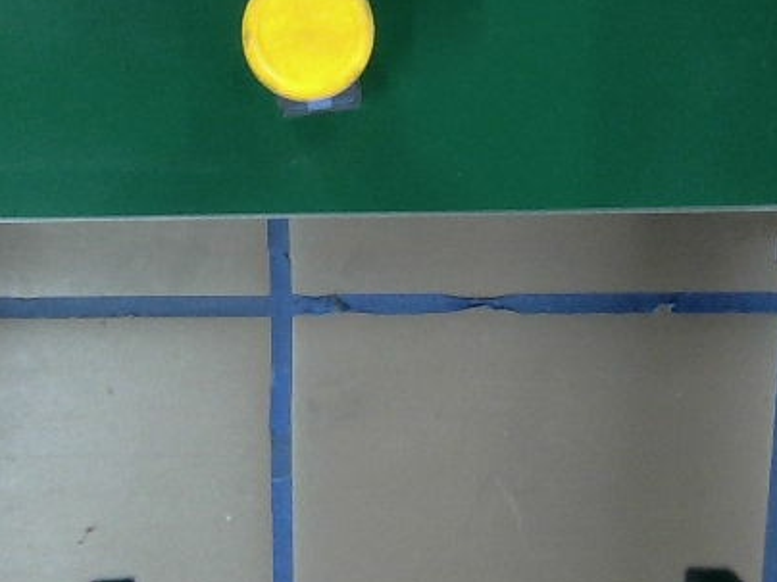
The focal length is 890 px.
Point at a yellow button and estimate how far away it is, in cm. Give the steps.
Pixel: (306, 25)
Edge pixels: (241, 38), (375, 38)
Span in the image = 375 - 241 = 134 px
Actual span ≈ 4.5 cm
Depth = focal length · actual span / span in the image = 890 · 4.5 / 134 = 29.9 cm
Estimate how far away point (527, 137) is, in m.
0.335
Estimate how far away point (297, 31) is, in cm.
29.6
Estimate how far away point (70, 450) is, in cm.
43.0
